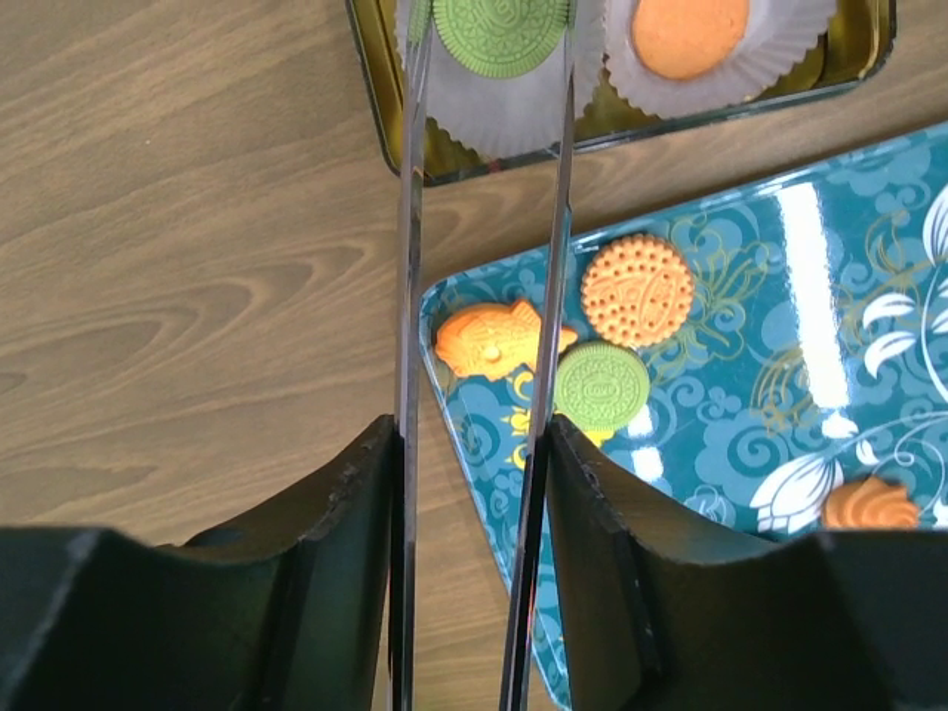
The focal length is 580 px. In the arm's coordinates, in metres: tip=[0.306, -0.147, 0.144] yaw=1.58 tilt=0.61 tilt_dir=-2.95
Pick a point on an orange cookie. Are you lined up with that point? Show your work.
Orange cookie: at (637, 282)
Where the gripper would land, going straight down: (509, 327)
Error right in the image: about 0.054 m
Error up in the image: about 0.021 m
Image right, in the arm's axes = (cos(yaw), sin(yaw)) = (cos(1.58), sin(1.58)) = (-0.009, 1.000)
Image up, in the arm's axes = (-sin(yaw), cos(yaw)) = (-1.000, -0.009)
Move = error right * image right + error up * image up = 0.054 * (-0.009, 1.000) + 0.021 * (-1.000, -0.009) = (-0.021, 0.054) m
New position = tip + move = (0.306, -0.147) + (-0.021, 0.054) = (0.285, -0.093) m
Distance to move = sqrt((-0.021)^2 + 0.054^2) = 0.058 m
Lined up (within 0.02 m)? 0.058 >= 0.02, so no
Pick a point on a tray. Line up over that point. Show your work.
Tray: at (802, 381)
Where the gripper would land, going straight down: (509, 327)
Error right in the image: about 0.133 m
Error up in the image: about -0.026 m
Image right, in the arm's axes = (cos(yaw), sin(yaw)) = (cos(1.58), sin(1.58)) = (-0.009, 1.000)
Image up, in the arm's axes = (-sin(yaw), cos(yaw)) = (-1.000, -0.009)
Move = error right * image right + error up * image up = 0.133 * (-0.009, 1.000) + (-0.026) * (-1.000, -0.009) = (0.025, 0.133) m
New position = tip + move = (0.306, -0.147) + (0.025, 0.133) = (0.331, -0.014) m
Distance to move = sqrt(0.025^2 + 0.133^2) = 0.135 m
Already lined up (within 0.02 m)? 0.135 >= 0.02, so no
